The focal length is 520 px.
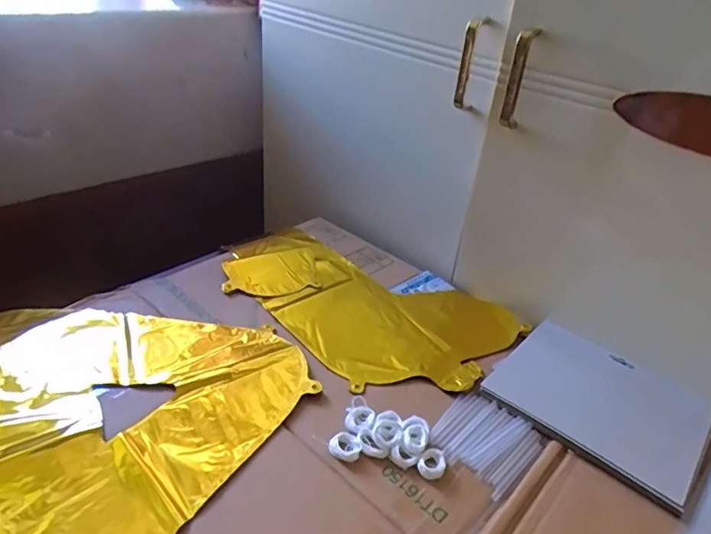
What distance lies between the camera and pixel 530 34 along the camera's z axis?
1.783 feet

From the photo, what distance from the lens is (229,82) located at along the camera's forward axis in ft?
4.046

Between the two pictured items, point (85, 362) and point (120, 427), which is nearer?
point (120, 427)

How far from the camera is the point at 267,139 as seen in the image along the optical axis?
104.6 centimetres

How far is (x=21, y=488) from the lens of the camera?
16.02 inches

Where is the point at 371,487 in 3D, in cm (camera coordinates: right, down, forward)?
(1.4, 18.6, 44.1)

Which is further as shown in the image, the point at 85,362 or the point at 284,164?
the point at 284,164

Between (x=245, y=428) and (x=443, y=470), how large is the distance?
0.180 meters

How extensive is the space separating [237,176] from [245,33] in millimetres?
311

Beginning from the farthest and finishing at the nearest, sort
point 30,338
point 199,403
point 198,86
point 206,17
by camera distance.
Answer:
1. point 198,86
2. point 206,17
3. point 30,338
4. point 199,403

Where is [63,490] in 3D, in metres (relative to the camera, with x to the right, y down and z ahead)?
(-0.230, 0.175, 0.410)

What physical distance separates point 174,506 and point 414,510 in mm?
191

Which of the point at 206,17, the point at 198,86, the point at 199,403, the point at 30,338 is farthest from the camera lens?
the point at 198,86

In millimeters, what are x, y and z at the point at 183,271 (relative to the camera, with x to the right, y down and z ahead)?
(-224, 5, 679)

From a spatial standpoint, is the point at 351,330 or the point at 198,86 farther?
the point at 198,86

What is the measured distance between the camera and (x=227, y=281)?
0.654 m

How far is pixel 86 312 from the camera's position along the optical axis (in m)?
0.592

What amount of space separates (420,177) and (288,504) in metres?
0.881

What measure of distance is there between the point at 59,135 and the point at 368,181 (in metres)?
0.624

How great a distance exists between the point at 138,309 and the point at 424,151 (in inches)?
28.89

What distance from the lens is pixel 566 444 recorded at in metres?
0.498

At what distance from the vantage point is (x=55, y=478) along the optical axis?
415mm

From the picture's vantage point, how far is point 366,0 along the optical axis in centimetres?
130.9
